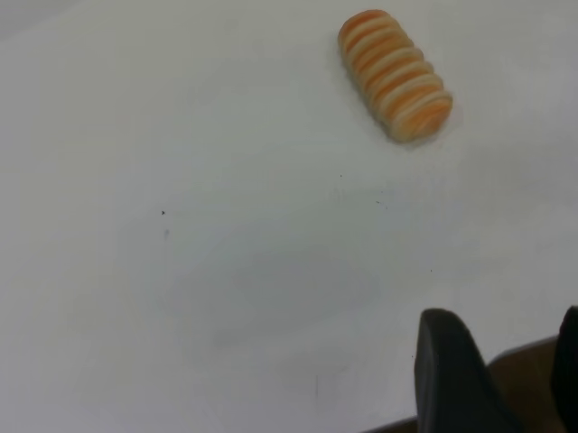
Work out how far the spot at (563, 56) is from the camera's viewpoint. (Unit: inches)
20.5 inches

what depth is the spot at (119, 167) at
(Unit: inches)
21.1 inches

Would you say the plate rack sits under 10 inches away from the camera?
I can't tell, because I don't see any plate rack.

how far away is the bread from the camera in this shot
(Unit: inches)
19.1 inches

